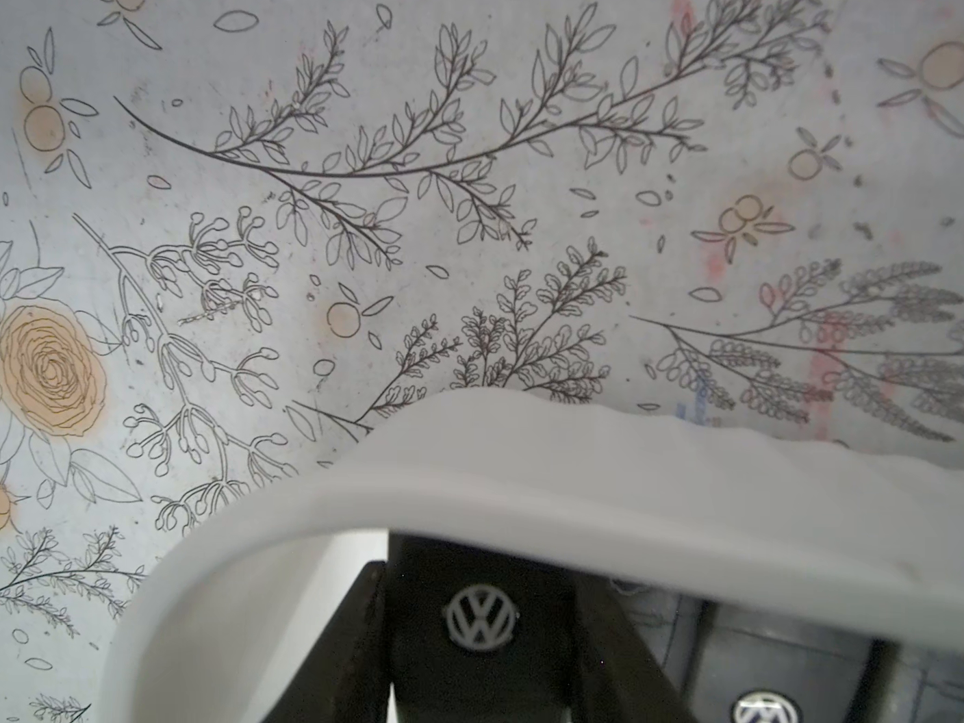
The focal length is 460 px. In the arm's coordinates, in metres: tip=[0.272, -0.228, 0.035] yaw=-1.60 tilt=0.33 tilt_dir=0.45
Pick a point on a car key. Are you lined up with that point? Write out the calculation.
Car key: pixel (481, 664)
Spot straight below the gripper: (471, 577)
Offset right in the image ≈ 0.005 m
Offset up in the image ≈ 0.002 m
Image right, in the arm's axes = (cos(yaw), sin(yaw)) = (cos(-1.60), sin(-1.60)) = (-0.029, -1.000)
Image up, in the arm's axes = (-sin(yaw), cos(yaw)) = (1.000, -0.029)
Move = offset right × image right + offset up × image up = 0.005 × (-0.029, -1.000) + 0.002 × (1.000, -0.029) = (0.002, -0.005) m
Target = tip + move = (0.272, -0.228) + (0.002, -0.005) = (0.274, -0.233) m
Length of the move = √(0.002² + (-0.005)²) = 0.005 m
Lined up (within 0.02 m)? 0.005 < 0.02, so yes
